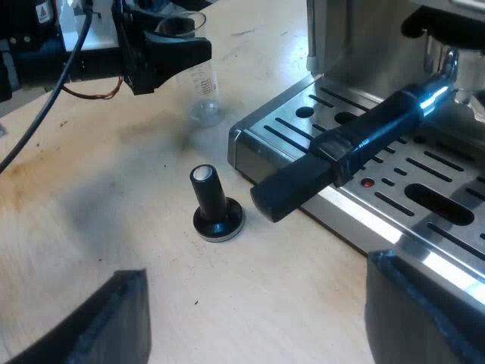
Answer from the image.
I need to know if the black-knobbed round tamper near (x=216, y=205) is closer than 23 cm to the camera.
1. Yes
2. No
2

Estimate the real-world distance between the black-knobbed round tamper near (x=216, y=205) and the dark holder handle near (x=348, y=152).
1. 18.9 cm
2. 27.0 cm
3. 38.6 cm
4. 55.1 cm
1

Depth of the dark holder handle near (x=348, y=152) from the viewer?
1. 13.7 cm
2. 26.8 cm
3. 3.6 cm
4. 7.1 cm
2

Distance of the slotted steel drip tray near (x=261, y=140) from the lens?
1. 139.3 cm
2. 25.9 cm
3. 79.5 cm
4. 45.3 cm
4

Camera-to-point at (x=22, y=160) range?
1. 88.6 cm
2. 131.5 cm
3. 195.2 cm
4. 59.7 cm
4

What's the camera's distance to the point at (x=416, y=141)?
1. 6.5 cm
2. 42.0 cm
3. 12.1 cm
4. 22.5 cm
2

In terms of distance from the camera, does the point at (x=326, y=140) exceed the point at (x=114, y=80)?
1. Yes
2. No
2

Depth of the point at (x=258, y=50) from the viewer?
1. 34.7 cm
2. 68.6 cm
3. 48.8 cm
2

